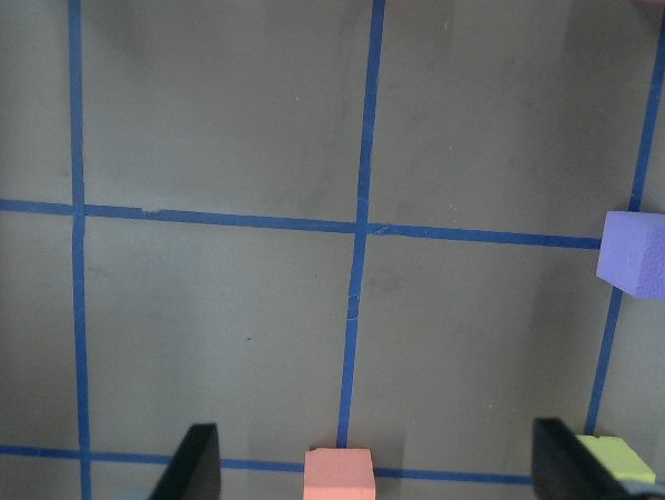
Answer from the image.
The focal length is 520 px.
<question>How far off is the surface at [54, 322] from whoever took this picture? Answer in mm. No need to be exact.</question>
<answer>471</answer>
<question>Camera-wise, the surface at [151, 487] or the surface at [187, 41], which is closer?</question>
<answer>surface at [187, 41]</answer>
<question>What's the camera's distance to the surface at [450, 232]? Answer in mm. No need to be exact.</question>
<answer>454</answer>
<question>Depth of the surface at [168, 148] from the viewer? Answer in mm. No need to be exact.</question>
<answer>437</answer>
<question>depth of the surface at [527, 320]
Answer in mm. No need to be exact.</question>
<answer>473</answer>
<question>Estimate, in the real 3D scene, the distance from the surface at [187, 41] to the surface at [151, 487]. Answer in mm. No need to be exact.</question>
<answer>417</answer>
